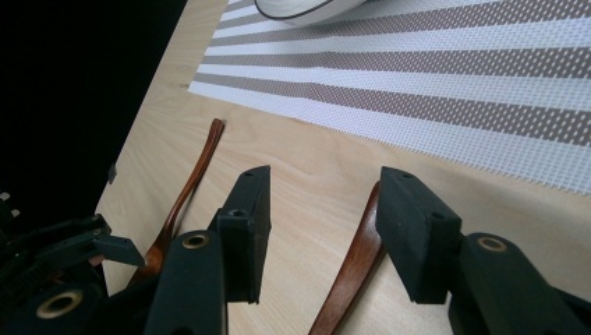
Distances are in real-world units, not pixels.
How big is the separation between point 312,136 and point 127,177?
36.6cm

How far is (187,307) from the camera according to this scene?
50mm

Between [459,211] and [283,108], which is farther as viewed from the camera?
[283,108]

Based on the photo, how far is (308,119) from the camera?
0.19 metres

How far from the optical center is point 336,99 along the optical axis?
7.08 inches

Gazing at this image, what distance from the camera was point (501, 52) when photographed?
12.1 cm

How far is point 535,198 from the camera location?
0.10m

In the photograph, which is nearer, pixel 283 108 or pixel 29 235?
pixel 283 108

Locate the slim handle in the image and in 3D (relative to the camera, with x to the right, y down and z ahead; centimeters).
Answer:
(358,261), at (2.7, 4.0, 13.0)

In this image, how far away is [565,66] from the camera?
104 mm

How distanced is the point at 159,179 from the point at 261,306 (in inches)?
9.14

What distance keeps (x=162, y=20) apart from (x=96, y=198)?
0.35 m

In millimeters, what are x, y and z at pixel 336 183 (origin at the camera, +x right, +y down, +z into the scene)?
(22, 9, 161)

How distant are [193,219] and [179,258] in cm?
21.2

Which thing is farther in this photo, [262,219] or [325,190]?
[325,190]

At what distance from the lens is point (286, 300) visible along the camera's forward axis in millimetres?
161

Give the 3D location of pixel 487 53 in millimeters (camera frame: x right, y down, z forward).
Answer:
(80, -47, 125)

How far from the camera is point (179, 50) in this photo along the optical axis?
459 millimetres
